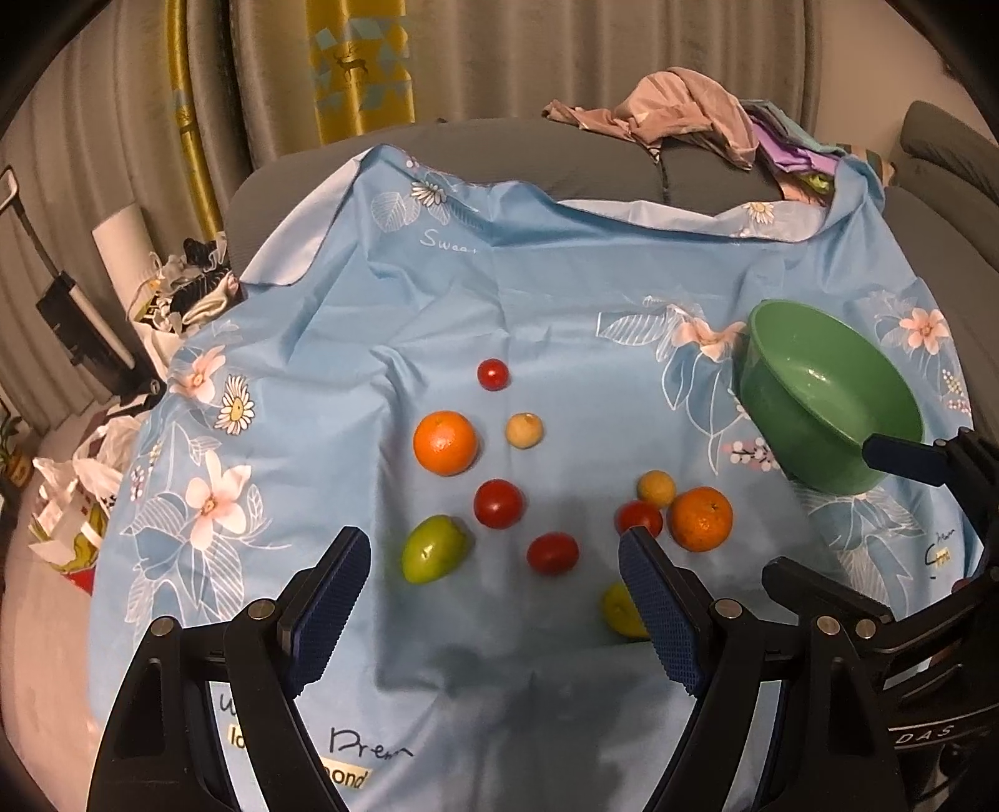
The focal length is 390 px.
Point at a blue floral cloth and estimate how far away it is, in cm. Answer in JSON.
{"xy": [537, 311], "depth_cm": 38.0}
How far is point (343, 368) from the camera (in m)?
0.317
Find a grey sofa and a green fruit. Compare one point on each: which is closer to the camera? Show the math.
Grey sofa: at (500, 149), depth: about 48.4 cm
Green fruit: at (433, 549), depth: about 20.9 cm
Depths: 20.9 < 48.4
Closer: green fruit
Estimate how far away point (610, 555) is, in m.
0.227
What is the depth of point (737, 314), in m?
0.380
